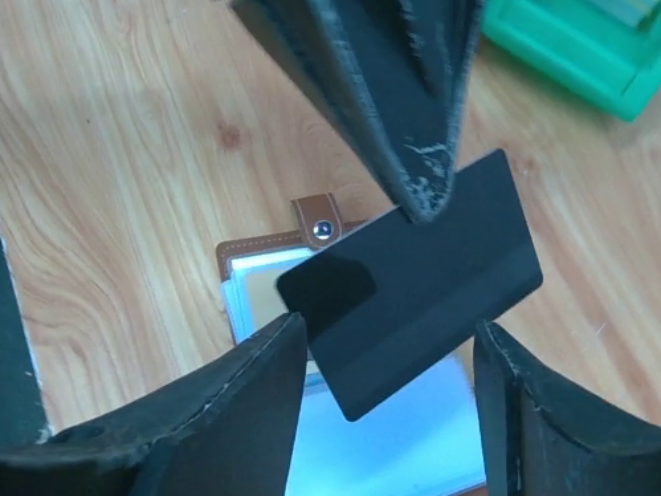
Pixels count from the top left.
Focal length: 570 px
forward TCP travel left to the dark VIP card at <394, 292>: 2 cm
